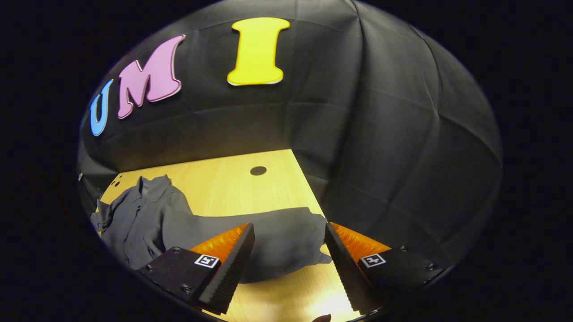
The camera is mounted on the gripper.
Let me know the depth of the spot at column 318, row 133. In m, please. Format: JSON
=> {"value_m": 0.535}
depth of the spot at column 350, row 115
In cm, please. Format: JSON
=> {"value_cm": 47.4}
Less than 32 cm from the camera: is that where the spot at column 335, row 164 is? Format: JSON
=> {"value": false}
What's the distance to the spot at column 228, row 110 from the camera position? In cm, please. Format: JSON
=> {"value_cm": 41.1}
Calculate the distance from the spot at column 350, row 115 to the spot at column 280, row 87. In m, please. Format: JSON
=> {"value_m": 0.278}
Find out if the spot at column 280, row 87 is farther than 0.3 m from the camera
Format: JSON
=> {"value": true}
